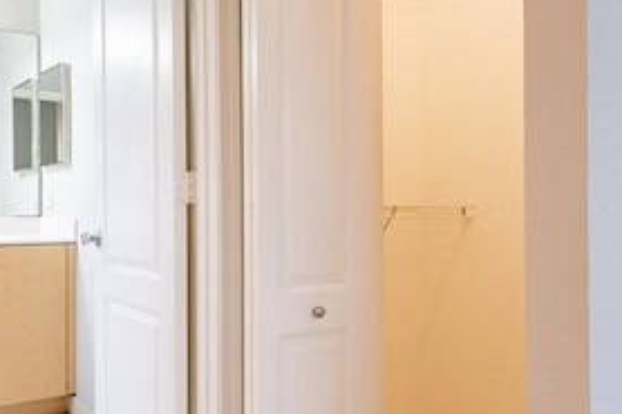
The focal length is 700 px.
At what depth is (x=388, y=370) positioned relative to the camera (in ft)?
10.3

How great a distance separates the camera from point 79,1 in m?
3.43

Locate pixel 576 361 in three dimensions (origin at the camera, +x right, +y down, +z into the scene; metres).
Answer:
(0.41, 0.23, 1.06)

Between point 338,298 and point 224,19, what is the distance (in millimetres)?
821

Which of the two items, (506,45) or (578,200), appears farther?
(506,45)

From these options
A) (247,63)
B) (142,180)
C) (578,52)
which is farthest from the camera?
(142,180)

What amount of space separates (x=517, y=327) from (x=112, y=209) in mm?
1584

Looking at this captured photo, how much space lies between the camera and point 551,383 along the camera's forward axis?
1093 millimetres

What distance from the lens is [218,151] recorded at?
1.94 m

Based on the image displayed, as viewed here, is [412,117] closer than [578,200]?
No

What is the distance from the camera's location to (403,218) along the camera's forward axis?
3.16 metres

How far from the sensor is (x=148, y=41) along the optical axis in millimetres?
2141

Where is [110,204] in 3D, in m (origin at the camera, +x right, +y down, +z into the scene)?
(-0.66, -0.01, 2.43)

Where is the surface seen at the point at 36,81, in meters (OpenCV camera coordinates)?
(-1.41, -0.66, 3.78)

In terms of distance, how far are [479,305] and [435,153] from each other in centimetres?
69

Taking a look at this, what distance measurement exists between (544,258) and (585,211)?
0.11 metres

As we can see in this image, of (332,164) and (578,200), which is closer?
(578,200)

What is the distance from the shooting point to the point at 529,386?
1.14m

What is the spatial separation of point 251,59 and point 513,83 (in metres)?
1.41

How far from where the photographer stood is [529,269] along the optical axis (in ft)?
3.68

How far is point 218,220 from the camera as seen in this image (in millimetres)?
1939

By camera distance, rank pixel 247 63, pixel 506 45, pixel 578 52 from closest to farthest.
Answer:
pixel 578 52 → pixel 247 63 → pixel 506 45

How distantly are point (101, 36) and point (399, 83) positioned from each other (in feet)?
4.21
